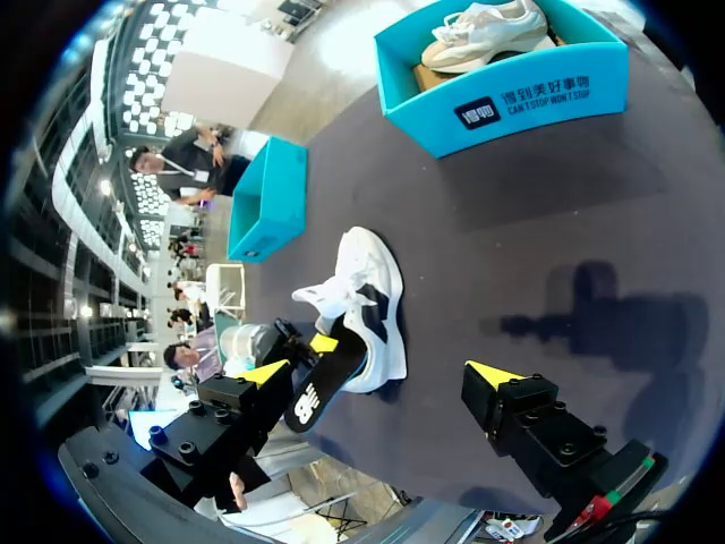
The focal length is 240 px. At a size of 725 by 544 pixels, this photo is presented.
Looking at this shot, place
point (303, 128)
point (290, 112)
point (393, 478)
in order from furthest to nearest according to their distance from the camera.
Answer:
point (290, 112)
point (303, 128)
point (393, 478)

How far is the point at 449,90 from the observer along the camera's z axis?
8.24 inches

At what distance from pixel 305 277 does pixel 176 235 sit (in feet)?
27.812

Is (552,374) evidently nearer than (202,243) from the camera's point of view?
Yes

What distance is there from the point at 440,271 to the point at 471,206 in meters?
0.112

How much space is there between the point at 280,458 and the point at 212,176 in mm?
2093

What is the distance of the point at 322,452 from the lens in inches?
58.96

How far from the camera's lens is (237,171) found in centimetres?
147.4

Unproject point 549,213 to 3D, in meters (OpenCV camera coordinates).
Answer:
(0.228, -0.087, 0.249)

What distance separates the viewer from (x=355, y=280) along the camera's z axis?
378mm

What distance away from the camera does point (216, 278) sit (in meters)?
1.986

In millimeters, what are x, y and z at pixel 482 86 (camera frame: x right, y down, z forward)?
(124, -229, 195)

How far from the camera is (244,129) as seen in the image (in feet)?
16.220

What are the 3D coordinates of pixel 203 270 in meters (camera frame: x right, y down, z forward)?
(-5.576, -0.267, 6.117)

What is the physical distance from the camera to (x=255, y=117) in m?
4.537

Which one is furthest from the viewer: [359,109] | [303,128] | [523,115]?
[303,128]

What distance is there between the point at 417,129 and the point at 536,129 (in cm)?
18.8

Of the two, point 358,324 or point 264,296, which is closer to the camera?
point 358,324

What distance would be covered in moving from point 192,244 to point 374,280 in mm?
8616

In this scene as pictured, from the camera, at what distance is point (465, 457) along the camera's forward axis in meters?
0.298

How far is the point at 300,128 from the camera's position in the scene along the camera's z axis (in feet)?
8.313

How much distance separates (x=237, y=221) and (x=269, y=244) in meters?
0.268

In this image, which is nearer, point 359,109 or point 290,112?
point 359,109
